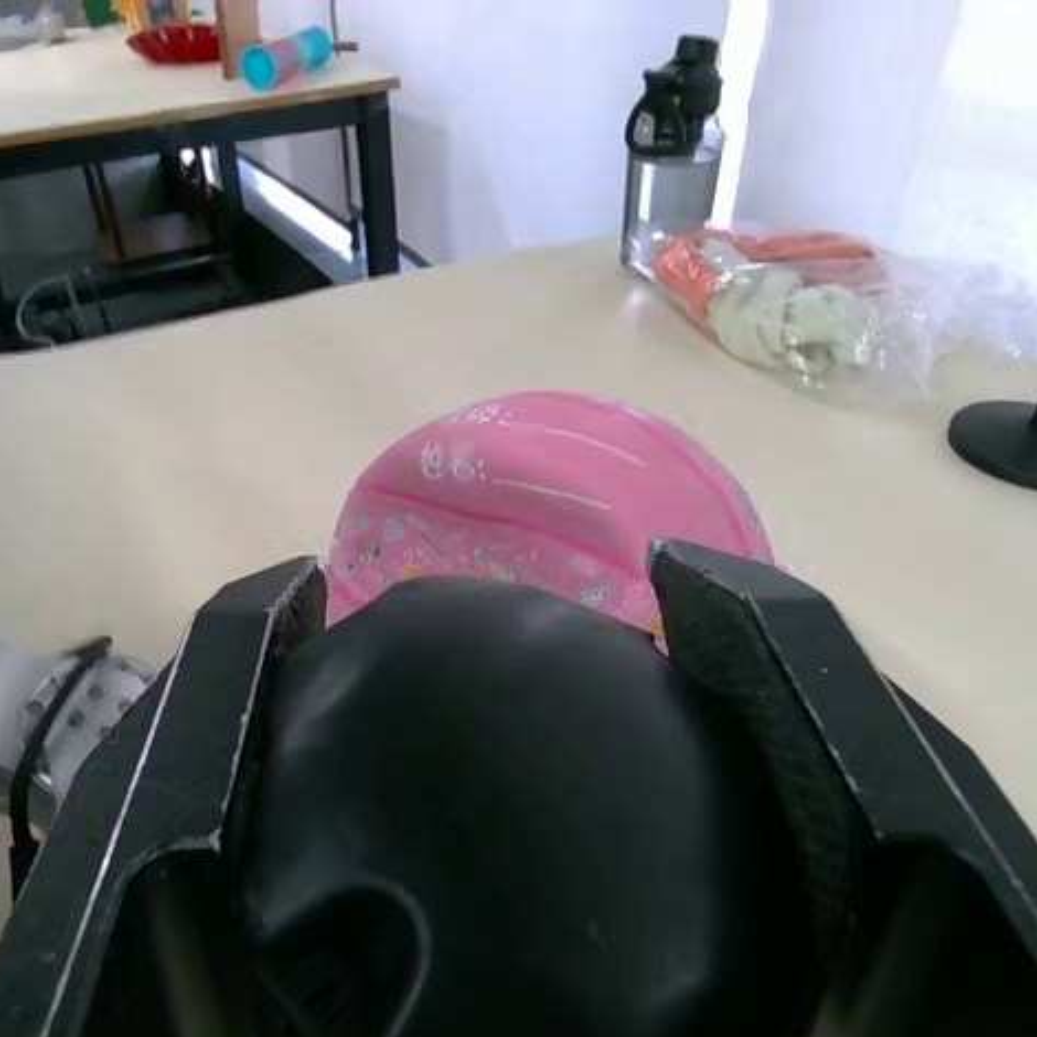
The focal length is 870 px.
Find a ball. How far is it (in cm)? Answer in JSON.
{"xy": [550, 497], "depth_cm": 32.4}
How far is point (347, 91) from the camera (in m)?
1.374
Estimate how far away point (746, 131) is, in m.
0.881
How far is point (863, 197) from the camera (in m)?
0.781
